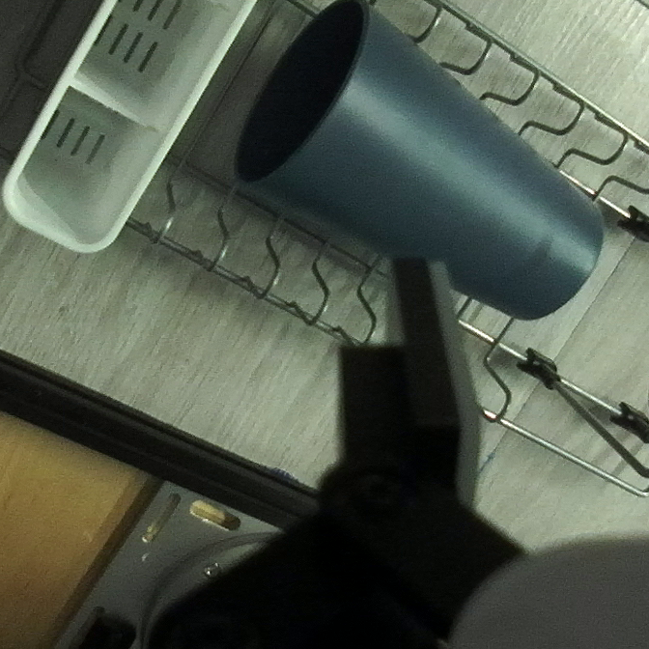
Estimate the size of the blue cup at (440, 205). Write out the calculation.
Real size ≈ 15.4 cm
Edge pixels: (274, 69), (562, 304)
Apparent size = √((562 - 274)² + (304 - 69)²) = 372 px
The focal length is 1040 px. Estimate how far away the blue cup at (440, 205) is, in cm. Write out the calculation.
Depth = focal length × real size / apparent size = 1040 × 15.4 / 372 = 43.1 cm
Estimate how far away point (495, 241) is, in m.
0.412
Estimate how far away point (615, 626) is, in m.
0.074
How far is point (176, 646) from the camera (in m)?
0.094
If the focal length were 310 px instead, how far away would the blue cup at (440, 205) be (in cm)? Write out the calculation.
Depth = focal length × real size / apparent size = 310 × 15.4 / 372 = 12.8 cm
